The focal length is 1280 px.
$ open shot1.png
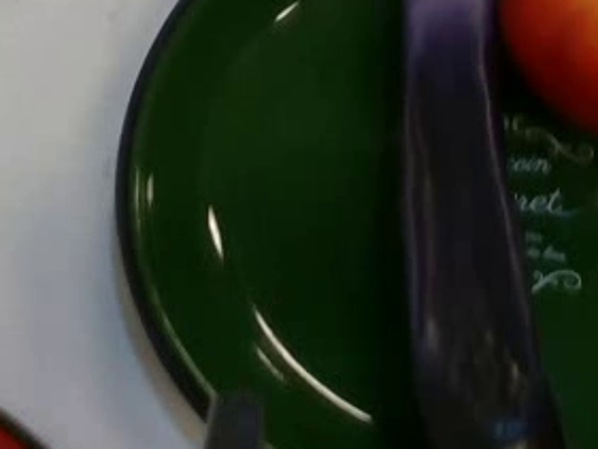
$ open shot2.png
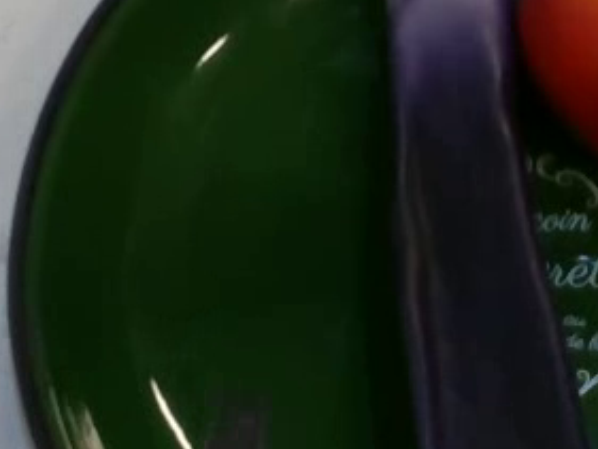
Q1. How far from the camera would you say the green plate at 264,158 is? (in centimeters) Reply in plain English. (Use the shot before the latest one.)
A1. The green plate at 264,158 sits 41.6 cm from the camera.

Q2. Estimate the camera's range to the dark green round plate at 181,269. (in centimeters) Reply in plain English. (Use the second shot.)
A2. The range from the camera to the dark green round plate at 181,269 is 30.8 cm.

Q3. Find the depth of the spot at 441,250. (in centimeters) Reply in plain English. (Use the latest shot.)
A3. The distance from the camera to the spot at 441,250 is 27.7 cm.

